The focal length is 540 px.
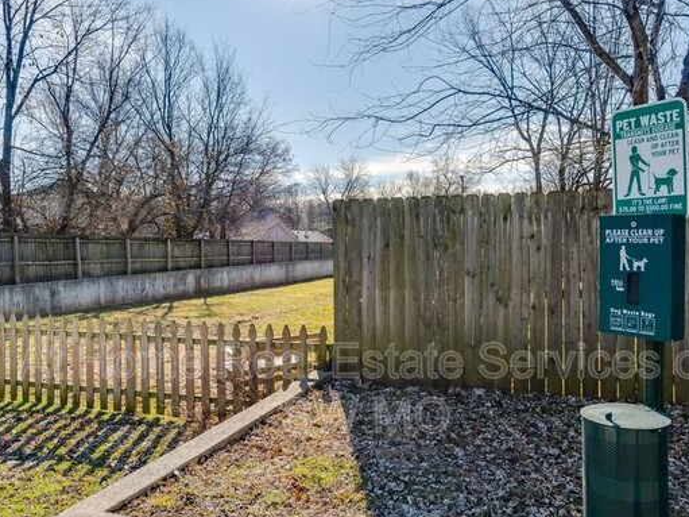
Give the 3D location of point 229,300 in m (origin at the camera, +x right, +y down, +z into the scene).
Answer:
(-3.75, 1.38, 17.93)

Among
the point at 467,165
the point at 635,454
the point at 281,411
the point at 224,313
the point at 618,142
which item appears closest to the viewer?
the point at 635,454

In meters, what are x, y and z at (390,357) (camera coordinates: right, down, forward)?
(0.47, 1.02, 5.56)

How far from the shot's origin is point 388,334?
18.3 ft

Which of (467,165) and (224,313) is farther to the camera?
(224,313)

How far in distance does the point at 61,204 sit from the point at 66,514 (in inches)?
768

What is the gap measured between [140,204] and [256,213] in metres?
10.4

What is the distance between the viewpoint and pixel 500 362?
514 centimetres

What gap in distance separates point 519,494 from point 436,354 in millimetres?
2264

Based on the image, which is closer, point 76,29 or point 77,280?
point 77,280

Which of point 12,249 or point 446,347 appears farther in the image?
point 12,249

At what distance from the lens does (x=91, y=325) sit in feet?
20.0

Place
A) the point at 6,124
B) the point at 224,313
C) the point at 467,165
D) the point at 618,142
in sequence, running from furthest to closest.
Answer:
the point at 6,124 > the point at 224,313 > the point at 467,165 > the point at 618,142

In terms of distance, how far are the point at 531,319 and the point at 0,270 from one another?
14104mm

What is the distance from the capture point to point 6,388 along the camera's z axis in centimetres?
655

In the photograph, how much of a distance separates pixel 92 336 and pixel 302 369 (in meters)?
2.35

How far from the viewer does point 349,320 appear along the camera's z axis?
5749mm

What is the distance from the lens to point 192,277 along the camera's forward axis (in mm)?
20712

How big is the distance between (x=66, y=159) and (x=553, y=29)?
1894cm

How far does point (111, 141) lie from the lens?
22.5 meters

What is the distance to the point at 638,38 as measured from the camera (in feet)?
15.2

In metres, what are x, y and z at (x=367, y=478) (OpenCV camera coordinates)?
(0.15, 1.42, 3.47)

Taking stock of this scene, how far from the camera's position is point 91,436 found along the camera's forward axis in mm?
5209
